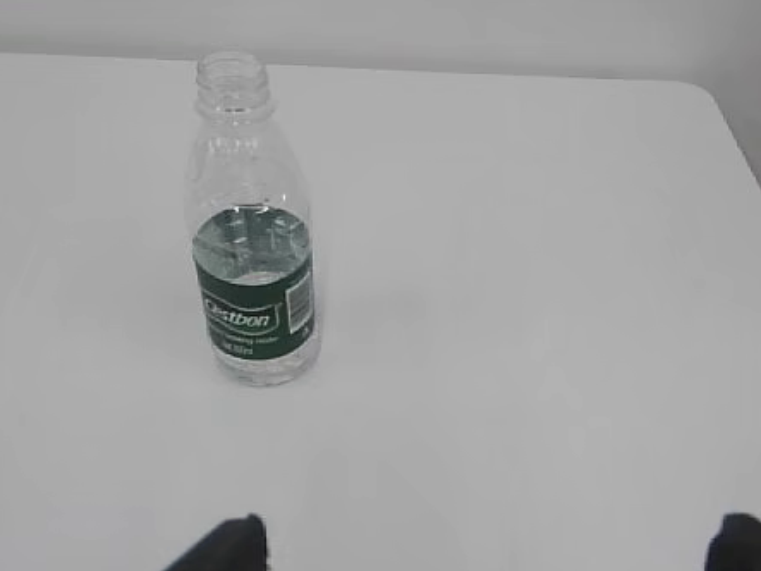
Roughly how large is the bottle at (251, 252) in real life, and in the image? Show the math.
Physical size ≈ 16.1 cm
Edges: (229, 51), (267, 384)
Apparent size = √((267 - 229)² + (384 - 51)²) = 335 px
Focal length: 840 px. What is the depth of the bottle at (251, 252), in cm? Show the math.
Depth = focal length × physical size / apparent size = 840 × 16.1 / 335 = 40.4 cm
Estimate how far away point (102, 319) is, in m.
0.463
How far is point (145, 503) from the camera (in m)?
0.385
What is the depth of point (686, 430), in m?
0.452
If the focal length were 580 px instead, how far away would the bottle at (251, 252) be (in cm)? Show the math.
Depth = focal length × physical size / apparent size = 580 × 16.1 / 335 = 27.9 cm
